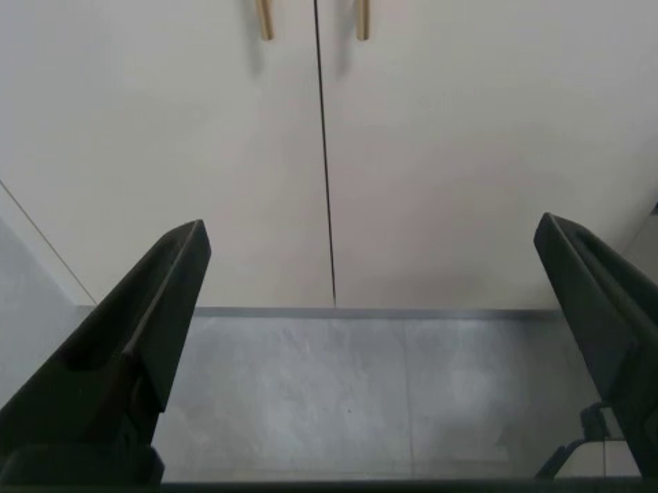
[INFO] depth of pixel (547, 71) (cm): 37.0
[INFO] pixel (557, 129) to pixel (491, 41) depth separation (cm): 5.5
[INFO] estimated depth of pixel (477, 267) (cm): 55.2
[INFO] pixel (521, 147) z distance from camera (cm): 42.4
